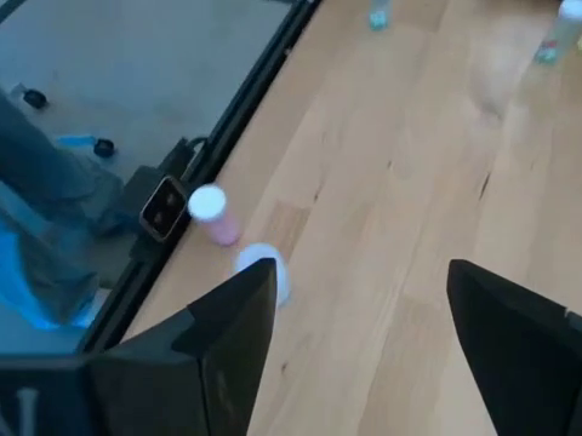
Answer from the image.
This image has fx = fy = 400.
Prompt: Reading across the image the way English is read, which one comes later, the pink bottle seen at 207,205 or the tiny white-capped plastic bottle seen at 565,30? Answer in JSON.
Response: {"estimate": "the tiny white-capped plastic bottle"}

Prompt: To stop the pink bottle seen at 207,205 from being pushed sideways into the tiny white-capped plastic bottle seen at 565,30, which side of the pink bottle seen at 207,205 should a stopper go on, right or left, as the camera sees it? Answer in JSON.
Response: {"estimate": "right"}

